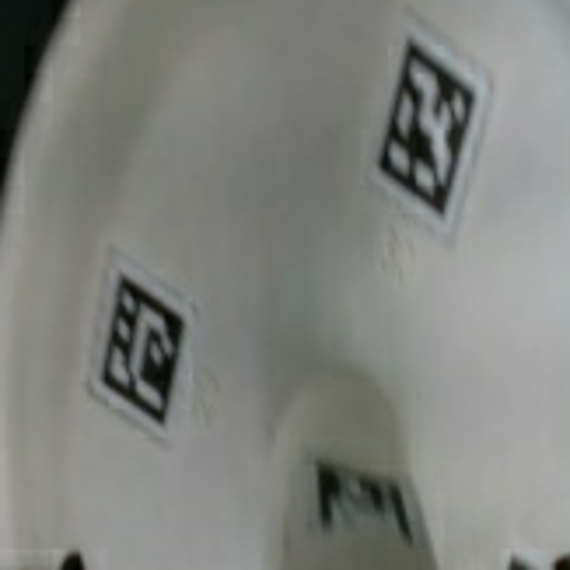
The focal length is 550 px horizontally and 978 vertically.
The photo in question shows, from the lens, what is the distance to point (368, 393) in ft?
0.523

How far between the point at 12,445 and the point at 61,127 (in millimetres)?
55

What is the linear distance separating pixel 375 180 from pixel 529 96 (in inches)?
1.65

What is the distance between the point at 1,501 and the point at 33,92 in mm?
67

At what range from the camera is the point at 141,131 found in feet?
0.504

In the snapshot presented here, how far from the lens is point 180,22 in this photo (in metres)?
0.149

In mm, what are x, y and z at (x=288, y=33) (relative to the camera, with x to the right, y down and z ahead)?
(1, -38, 149)

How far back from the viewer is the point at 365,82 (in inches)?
5.91

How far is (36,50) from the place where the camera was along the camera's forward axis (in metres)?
0.155

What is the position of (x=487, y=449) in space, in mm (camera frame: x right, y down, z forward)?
(60, 27, 163)

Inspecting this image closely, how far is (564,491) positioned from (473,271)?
0.157 feet

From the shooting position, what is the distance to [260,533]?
16.9 cm

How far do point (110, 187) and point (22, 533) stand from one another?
0.212ft

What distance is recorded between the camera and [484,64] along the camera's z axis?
0.487ft

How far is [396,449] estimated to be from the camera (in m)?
0.157

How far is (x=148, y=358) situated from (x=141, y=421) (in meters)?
0.012

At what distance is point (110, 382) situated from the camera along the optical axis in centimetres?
16.4

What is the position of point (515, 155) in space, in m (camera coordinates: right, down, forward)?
(0.063, -0.020, 0.151)

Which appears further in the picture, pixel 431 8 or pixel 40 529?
pixel 40 529
